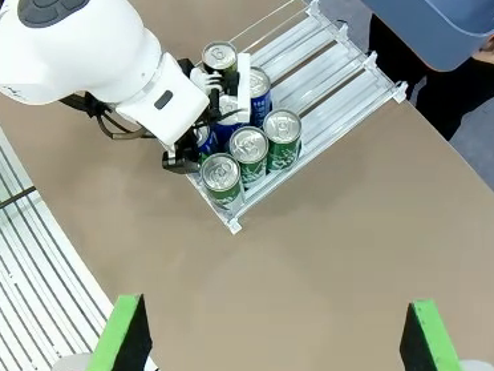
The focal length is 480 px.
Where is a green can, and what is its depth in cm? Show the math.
Pixel: (219, 170)
Opposite edges: (203, 184), (241, 179)
Size in the image = sqrt((241 - 203)**2 + (184 - 179)**2) = 38 px
Physical size ~ 5.0 cm
Depth = focal length * physical size / size in the image = 480 * 5.0 / 38 = 63.2 cm
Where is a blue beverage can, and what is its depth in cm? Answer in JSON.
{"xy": [207, 141], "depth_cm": 64.8}
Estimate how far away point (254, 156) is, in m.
0.625
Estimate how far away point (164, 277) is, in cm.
71.4
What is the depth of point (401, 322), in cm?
68.8
